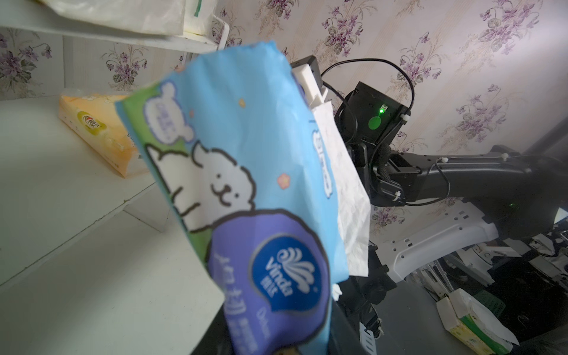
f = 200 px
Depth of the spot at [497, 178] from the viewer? 298 mm
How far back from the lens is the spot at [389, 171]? 276 mm
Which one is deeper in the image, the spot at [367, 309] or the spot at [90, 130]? the spot at [367, 309]
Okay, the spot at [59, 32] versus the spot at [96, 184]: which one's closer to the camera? the spot at [59, 32]
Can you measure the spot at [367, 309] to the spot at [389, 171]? 331 mm
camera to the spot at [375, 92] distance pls 240 mm
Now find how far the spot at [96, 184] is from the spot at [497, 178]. 539 mm
